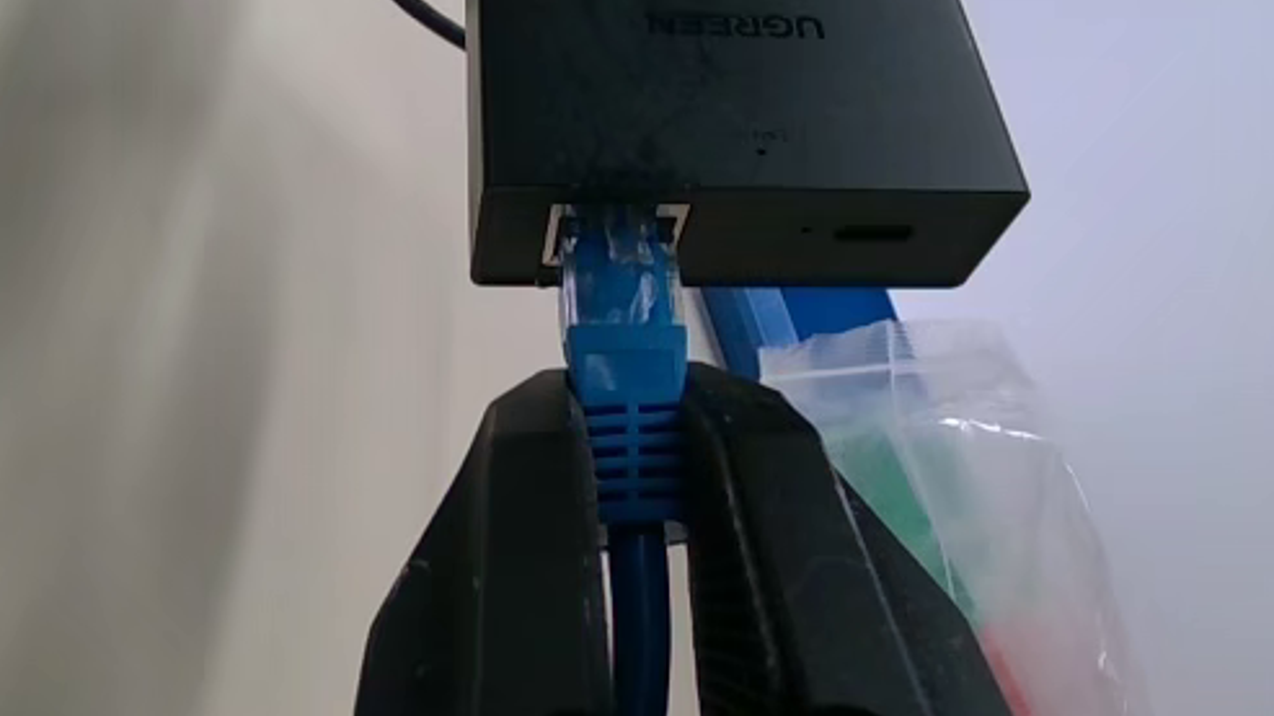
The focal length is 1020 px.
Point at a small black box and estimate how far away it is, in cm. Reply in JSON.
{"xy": [755, 68], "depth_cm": 11.8}
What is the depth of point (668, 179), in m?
0.110
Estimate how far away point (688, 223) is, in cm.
11.5
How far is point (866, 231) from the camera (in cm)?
11.9
